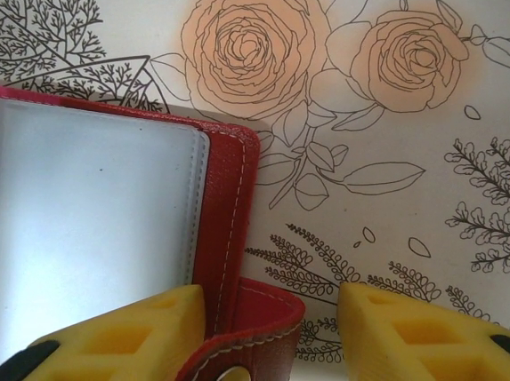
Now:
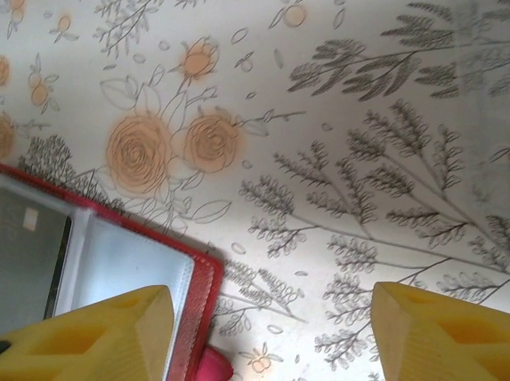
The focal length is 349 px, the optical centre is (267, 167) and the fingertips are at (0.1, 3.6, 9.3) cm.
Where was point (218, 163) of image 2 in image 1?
[417, 99]
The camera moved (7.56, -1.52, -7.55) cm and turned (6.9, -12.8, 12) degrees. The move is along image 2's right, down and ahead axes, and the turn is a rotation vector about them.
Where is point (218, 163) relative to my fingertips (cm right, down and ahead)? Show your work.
Match in image 1: (417, 99)
Lens distortion: small
Corrected for the turn = (417, 99) rotated by (-6.9, 12.8, -12) degrees = (500, 95)
Disparity in x = 500 − 218 = 282 px
Pixels from centre = 500 − 267 = 233 px
Depth = (focal length × move right − pixels from centre × move ahead) ÷ disparity = (349 × 7.56 − 233 × (-7.55)) ÷ 282 = (2638.44 − (-1759.15)) ÷ 282 = 4397.59 ÷ 282 = 15.6 cm
Right of the camera = (x − centre x) × depth ÷ focal length = (218 − 267) × 15.6 ÷ 349 = -2.2 cm
Down from the camera = (y − centre y) × depth ÷ focal length = (163 − 167) × 15.6 ÷ 349 = -0.2 cm
Offset = (right, down, depth) − fingertips = (-2.2, -0.2, 15.6) − (0.1, 3.6, 9.3) = (-2.3, -3.8, 6.3) cm
Between the fingers? no
